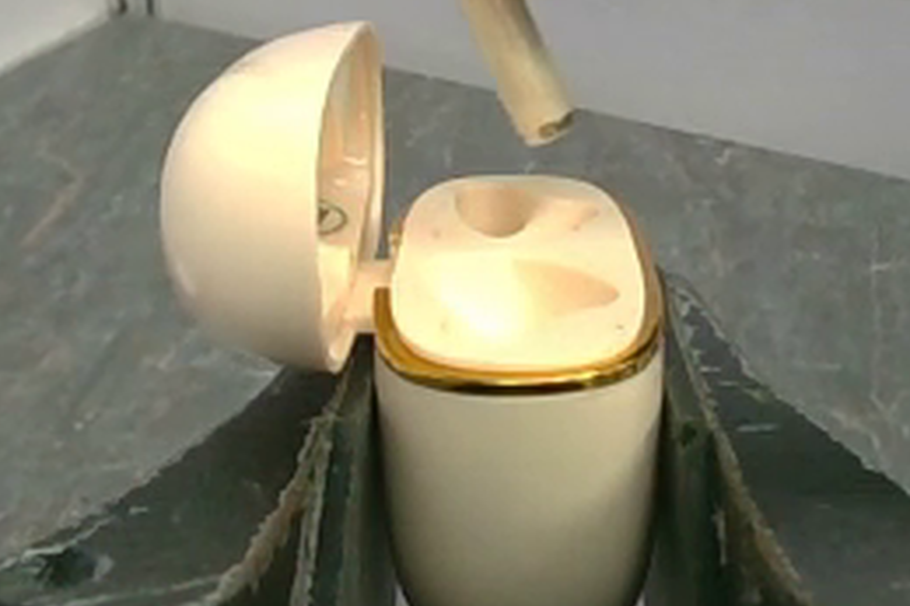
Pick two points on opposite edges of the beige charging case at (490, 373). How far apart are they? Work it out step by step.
Actual span ≈ 5.0 cm
Opposite edges: (254, 54), (642, 577)
Span in pixels = √((642 − 254)² + (577 − 54)²) = 651 px
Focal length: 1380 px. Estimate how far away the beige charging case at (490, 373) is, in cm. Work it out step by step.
Distance = focal length × actual span / span in pixels = 1380 × 5.0 / 651 = 10.6 cm
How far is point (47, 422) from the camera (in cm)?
59.0
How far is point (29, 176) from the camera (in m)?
0.79
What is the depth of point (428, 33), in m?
0.96
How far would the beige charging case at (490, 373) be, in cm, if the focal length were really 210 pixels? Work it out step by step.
Distance = focal length × actual span / span in pixels = 210 × 5.0 / 651 = 1.6 cm
